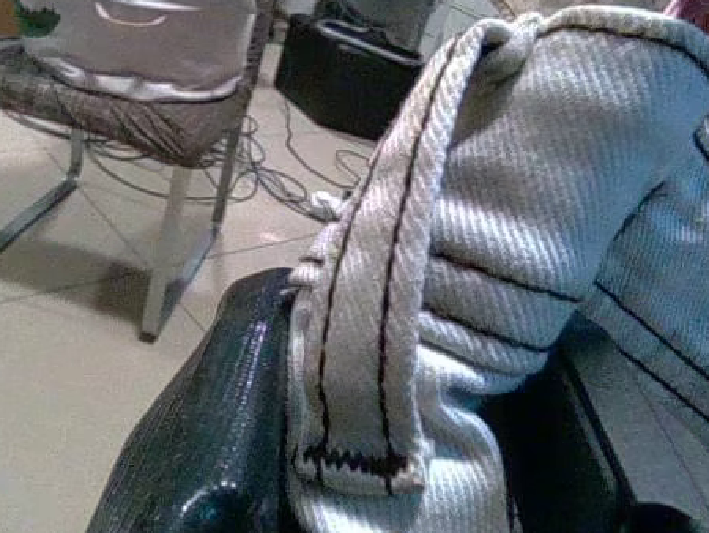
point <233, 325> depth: 7.3 centimeters
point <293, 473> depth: 7.0 centimeters
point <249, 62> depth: 125.3 centimeters
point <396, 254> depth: 6.5 centimeters
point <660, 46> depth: 7.2 centimeters
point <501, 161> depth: 7.0 centimeters
